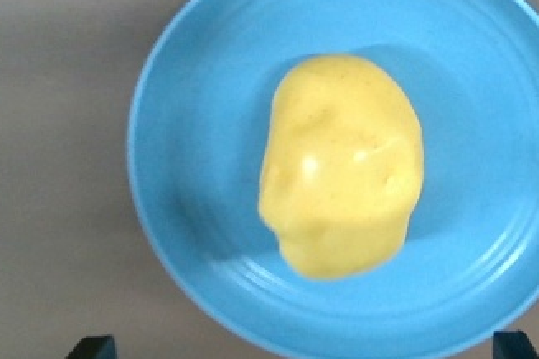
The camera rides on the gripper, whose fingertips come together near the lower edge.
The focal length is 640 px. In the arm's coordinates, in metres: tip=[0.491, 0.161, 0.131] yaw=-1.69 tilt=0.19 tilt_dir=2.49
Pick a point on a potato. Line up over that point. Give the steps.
Potato: at (342, 163)
Spot straight below the gripper: (338, 216)
Offset right in the image ≈ 0.002 m
Offset up in the image ≈ 0.019 m
Image right, in the arm's axes = (cos(yaw), sin(yaw)) = (cos(-1.69), sin(-1.69)) = (-0.119, -0.993)
Image up, in the arm's axes = (-sin(yaw), cos(yaw)) = (0.993, -0.119)
Move = offset right × image right + offset up × image up = 0.002 × (-0.119, -0.993) + 0.019 × (0.993, -0.119) = (0.019, -0.004) m
Target = tip + move = (0.491, 0.161) + (0.019, -0.004) = (0.510, 0.157) m
Length of the move = √(0.019² + (-0.004)²) = 0.019 m
Lined up to begin with (within 0.02 m)? 0.019 < 0.02, so yes
